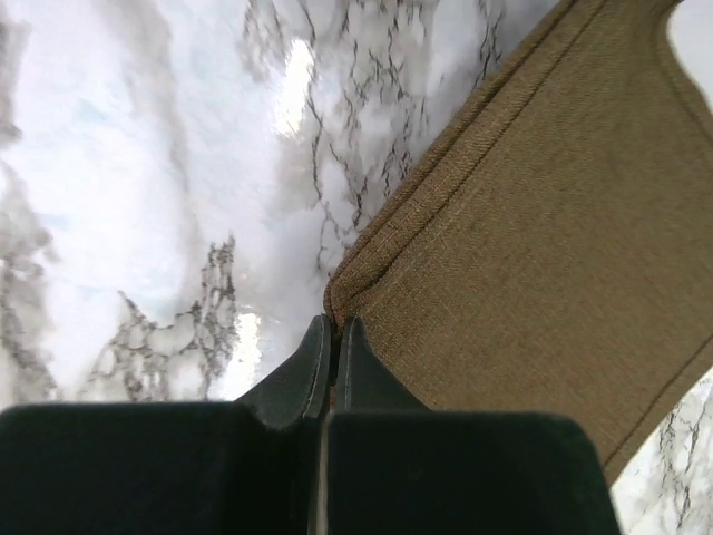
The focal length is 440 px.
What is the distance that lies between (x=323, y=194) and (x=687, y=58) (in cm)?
20.4

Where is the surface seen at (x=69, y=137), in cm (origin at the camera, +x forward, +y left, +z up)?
(19.1, 12.8, 6.0)

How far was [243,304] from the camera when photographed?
21.5 cm

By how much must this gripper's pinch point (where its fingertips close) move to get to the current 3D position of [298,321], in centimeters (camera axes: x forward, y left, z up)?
(7.2, 2.5, -0.6)

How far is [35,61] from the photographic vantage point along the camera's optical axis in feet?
0.604

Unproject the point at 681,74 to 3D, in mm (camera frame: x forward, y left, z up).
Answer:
(222, -165, 102)

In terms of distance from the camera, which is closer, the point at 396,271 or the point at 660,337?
the point at 396,271

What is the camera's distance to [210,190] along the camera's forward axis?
204 mm

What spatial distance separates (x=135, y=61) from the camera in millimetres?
190

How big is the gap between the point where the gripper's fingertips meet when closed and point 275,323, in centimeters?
7.9

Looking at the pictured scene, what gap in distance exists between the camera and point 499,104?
208 millimetres

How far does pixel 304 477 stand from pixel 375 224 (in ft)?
0.530

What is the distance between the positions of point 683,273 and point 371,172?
0.186 meters

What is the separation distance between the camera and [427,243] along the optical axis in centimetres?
21.3

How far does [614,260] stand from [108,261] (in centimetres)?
25.7

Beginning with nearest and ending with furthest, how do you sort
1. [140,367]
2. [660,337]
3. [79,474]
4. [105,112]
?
1. [79,474]
2. [105,112]
3. [140,367]
4. [660,337]

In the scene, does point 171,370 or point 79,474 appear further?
point 171,370

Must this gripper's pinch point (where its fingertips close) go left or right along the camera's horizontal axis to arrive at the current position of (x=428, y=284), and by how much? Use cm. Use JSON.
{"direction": "right", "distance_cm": 4.1}

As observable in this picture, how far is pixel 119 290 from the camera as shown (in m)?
0.205

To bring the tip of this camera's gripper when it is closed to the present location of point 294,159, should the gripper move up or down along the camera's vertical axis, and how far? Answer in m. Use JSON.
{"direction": "up", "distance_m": 0.072}

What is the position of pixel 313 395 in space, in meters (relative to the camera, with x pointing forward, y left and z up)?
(0.083, 0.009, -0.023)

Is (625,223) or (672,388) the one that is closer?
(625,223)

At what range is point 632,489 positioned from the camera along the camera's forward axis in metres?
0.272

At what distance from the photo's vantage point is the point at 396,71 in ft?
0.677

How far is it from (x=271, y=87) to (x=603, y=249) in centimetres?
18.8

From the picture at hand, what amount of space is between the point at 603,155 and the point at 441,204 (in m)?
0.089

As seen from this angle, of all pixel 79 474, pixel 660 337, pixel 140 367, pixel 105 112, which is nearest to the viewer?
pixel 79 474
